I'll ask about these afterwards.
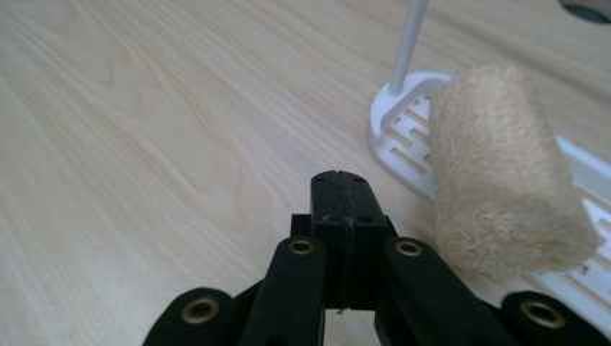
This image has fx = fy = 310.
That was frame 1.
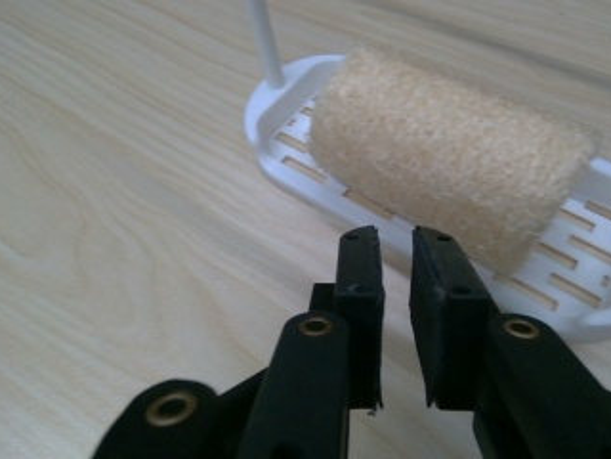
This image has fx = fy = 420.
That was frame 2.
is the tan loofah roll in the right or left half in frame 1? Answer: right
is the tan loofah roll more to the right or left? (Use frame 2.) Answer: right
